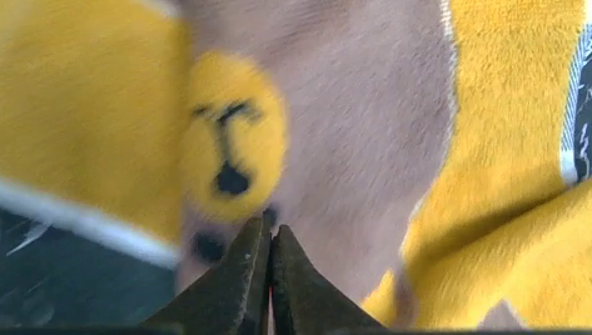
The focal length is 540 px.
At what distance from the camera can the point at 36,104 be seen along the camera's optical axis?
145 mm

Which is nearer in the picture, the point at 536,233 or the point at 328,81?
the point at 328,81

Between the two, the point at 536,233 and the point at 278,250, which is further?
the point at 536,233

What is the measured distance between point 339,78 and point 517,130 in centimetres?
6.9

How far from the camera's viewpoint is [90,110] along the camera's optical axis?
150 mm

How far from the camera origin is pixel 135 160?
159mm

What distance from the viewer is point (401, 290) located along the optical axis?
0.184 metres

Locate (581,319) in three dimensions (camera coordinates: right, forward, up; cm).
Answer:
(10.7, 20.7, -5.7)

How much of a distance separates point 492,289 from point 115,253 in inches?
4.94

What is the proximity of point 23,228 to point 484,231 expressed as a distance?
0.151 meters

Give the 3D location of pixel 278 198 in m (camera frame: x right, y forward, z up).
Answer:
(-0.005, 0.162, -0.009)

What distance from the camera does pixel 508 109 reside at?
0.592 feet

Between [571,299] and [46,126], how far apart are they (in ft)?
0.622

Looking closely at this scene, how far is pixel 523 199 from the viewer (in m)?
0.193

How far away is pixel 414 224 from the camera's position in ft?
0.593

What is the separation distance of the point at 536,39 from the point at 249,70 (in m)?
0.094

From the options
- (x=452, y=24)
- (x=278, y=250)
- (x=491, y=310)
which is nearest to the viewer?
(x=278, y=250)

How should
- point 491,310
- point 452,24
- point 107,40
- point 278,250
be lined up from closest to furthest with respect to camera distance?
point 278,250, point 107,40, point 452,24, point 491,310

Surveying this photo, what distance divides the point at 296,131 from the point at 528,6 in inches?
3.29

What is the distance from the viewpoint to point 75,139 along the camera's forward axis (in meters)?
0.152

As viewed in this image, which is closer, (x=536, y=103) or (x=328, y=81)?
(x=328, y=81)

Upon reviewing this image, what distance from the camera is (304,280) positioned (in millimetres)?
100

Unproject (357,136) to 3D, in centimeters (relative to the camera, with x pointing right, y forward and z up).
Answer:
(1.8, 16.3, 0.9)
